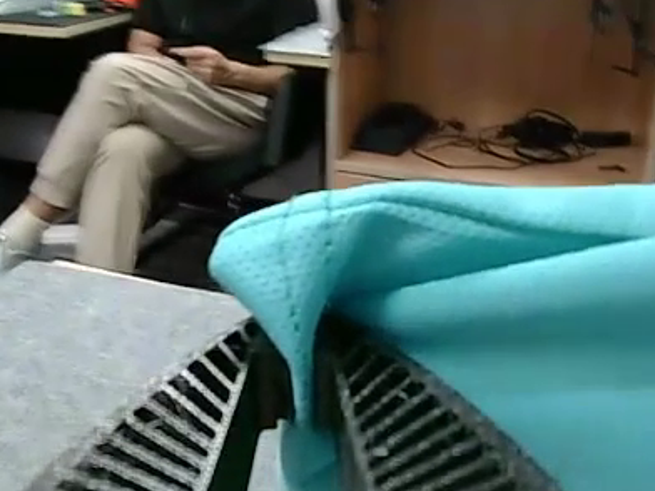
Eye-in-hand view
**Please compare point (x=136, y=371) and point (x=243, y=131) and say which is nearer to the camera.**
Point (x=136, y=371)

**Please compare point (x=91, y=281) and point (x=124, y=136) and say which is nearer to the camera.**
Point (x=91, y=281)

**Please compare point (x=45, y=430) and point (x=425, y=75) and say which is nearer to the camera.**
Point (x=45, y=430)

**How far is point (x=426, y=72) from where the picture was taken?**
Around 4.5 feet

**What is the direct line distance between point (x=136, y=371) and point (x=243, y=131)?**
Around 3.8 feet

